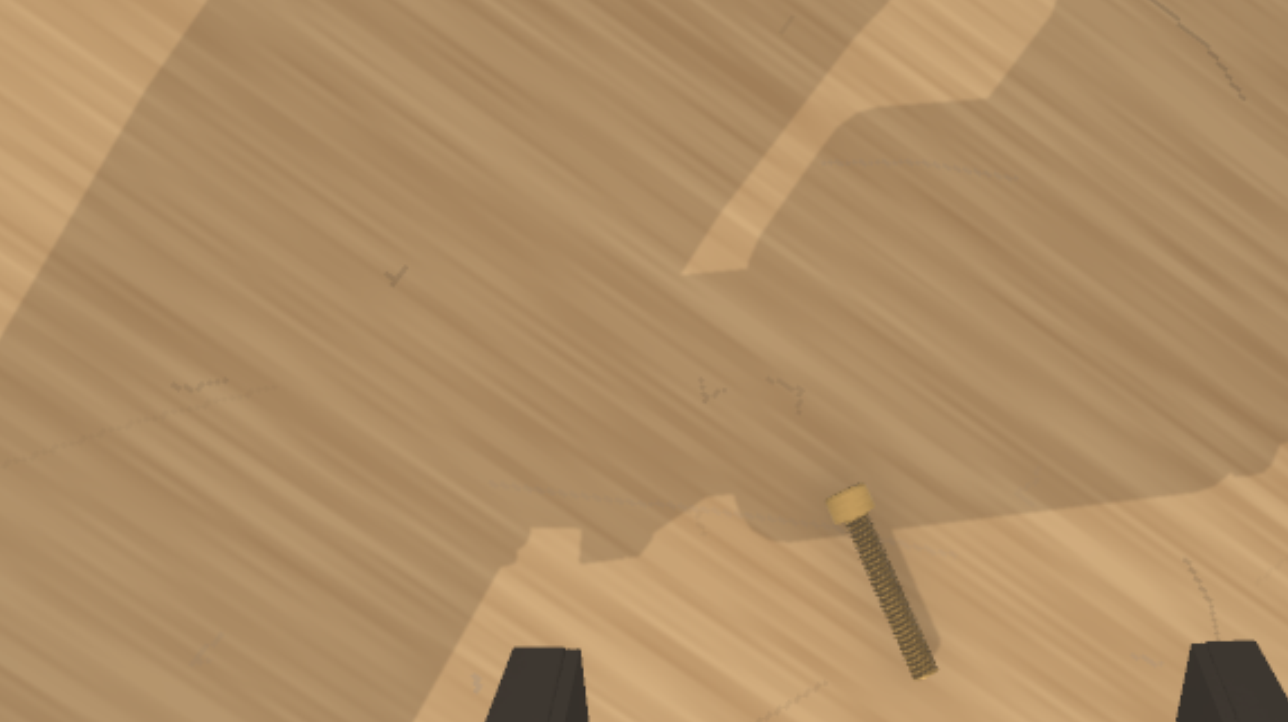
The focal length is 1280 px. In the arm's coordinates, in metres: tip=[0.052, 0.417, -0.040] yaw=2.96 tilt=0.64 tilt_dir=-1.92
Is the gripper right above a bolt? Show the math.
Bolt: at (882, 577)
Where the gripper would land if lowered straight down: (846, 658)
Offset right in the image ≈ 0.004 m
Offset up in the image ≈ 0.011 m
Image right, in the arm's axes = (cos(yaw), sin(yaw)) = (cos(2.96), sin(2.96)) = (-0.984, 0.181)
Image up, in the arm's axes = (-sin(yaw), cos(yaw)) = (-0.181, -0.984)
Move = offset right × image right + offset up × image up = 0.004 × (-0.984, 0.181) + 0.011 × (-0.181, -0.984) = (-0.006, -0.010) m
Goal = tip + move = (0.052, 0.417) + (-0.006, -0.010) = (0.046, 0.407) m
Length of the move = √((-0.006)² + (-0.010)²) = 0.012 m
Lined up (within 0.02 m)? 0.012 < 0.02, so yes
